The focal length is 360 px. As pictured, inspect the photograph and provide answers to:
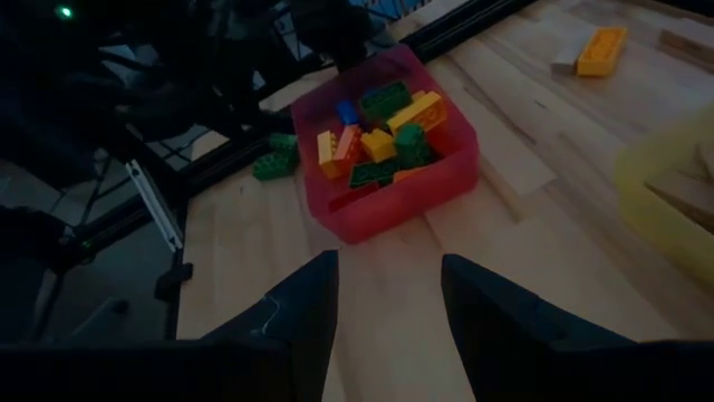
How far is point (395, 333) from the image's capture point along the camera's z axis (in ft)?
1.09

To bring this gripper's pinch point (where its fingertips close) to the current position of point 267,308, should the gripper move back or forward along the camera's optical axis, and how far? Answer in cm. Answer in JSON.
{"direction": "back", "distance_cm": 4.0}

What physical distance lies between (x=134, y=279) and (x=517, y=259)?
7.334 ft

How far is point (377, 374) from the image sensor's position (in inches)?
12.42

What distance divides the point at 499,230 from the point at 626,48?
0.28 m

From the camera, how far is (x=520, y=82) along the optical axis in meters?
0.46

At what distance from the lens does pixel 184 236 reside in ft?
1.84

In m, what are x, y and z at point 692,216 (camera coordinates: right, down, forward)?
(0.255, 0.010, 0.277)

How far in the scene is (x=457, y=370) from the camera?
293 mm

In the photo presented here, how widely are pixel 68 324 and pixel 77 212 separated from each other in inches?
52.88

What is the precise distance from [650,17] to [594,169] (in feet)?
0.81

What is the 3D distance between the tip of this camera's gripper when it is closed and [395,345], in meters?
0.24

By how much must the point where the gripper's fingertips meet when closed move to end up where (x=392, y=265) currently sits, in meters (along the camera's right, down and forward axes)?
(0.022, 0.046, 0.267)

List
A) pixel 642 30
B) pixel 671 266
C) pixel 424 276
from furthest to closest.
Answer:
pixel 642 30, pixel 424 276, pixel 671 266

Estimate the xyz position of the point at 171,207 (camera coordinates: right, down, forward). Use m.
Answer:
(-0.308, 0.007, 0.588)

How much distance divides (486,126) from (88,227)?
2.269ft

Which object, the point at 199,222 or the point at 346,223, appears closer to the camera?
the point at 346,223

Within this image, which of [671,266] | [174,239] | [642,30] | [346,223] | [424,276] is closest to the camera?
[671,266]

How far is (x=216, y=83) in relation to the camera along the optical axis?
1.280 ft

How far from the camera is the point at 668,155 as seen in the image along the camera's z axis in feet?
0.96

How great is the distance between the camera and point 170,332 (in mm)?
448

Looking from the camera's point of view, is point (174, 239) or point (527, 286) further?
point (174, 239)

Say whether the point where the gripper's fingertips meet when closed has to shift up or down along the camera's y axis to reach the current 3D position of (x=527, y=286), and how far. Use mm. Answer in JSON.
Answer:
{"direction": "down", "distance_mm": 53}

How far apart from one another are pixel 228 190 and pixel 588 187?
49.5cm

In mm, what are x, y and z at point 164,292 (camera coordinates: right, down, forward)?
(-268, 122, 495)

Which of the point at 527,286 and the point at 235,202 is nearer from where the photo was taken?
the point at 527,286

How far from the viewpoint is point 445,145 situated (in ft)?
1.34
